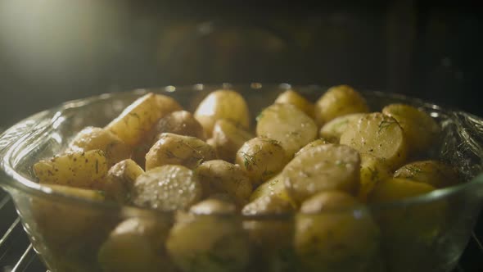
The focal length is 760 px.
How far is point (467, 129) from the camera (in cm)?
58.7
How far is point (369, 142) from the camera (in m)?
0.568
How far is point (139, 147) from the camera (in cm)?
60.7
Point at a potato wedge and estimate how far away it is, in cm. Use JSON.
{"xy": [322, 171], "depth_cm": 46.8}
